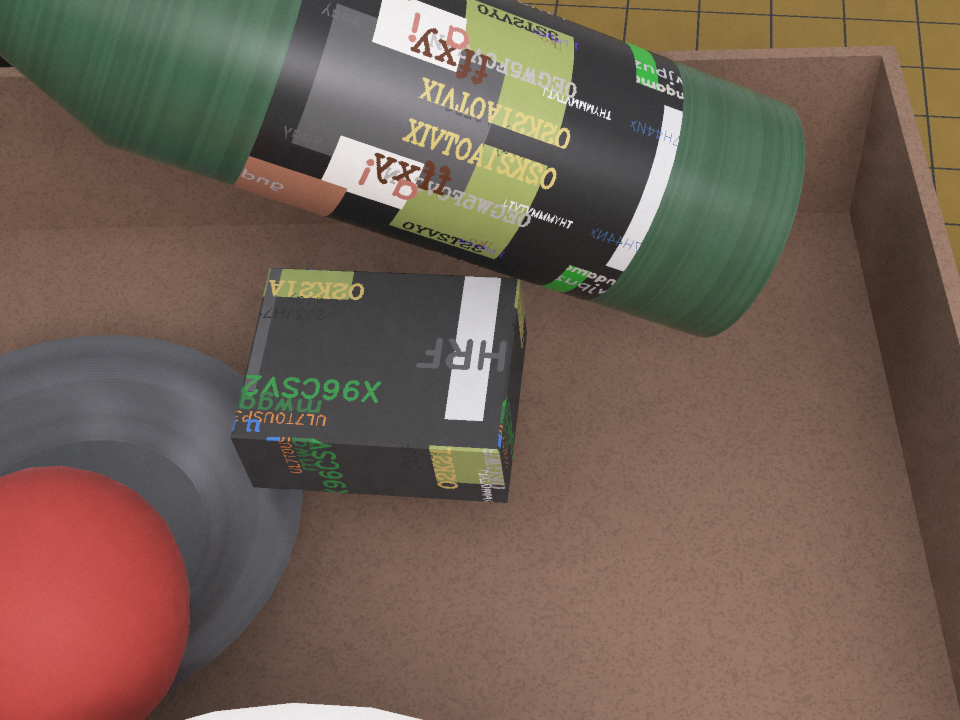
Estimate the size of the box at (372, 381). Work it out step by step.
Real size ≈ 8.2 cm
Edge pixels: (245, 374), (519, 391)
Size in pixels = √((519 − 245)² + (391 − 374)²) = 275 px
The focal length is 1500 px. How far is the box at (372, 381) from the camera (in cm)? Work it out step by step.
Distance = focal length × real size ÷ size in pixels = 1500 × 8.2 ÷ 275 = 44.7 cm
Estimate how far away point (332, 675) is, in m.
0.44
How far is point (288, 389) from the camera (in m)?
0.44
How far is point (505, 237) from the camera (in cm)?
41.8
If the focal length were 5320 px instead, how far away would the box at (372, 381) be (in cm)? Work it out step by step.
Distance = focal length × real size ÷ size in pixels = 5320 × 8.2 ÷ 275 = 158.6 cm
